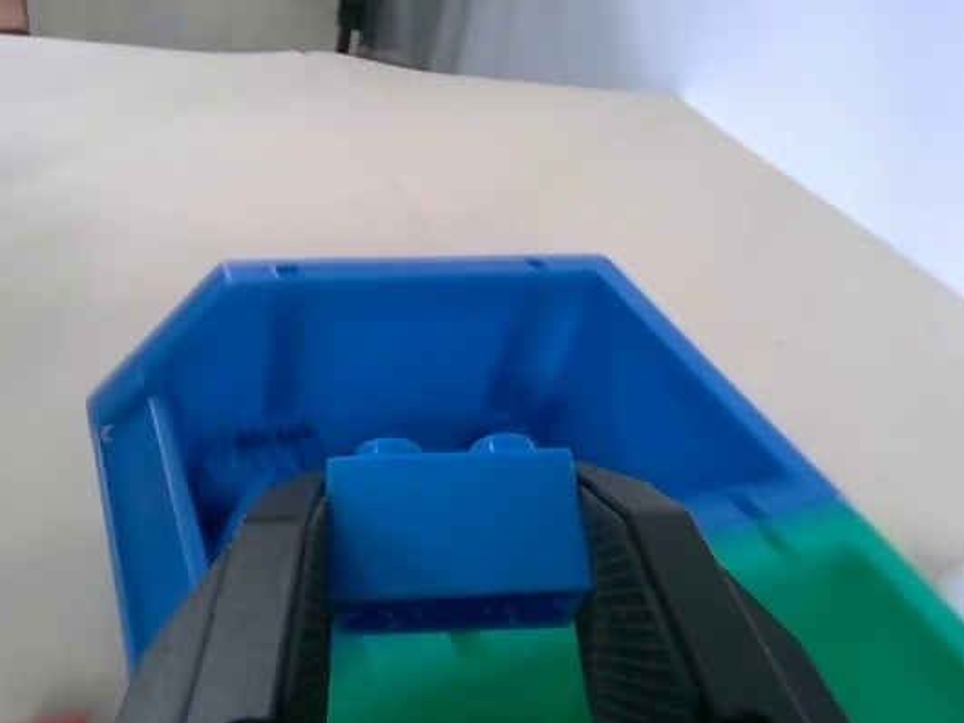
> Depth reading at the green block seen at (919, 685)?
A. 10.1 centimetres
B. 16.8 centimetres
B.
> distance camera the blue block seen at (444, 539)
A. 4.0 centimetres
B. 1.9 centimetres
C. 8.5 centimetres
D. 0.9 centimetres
C.
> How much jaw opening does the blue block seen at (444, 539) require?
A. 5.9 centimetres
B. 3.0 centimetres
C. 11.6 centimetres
B.
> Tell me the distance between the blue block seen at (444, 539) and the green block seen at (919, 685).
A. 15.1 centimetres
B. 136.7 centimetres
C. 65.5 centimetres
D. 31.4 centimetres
A.
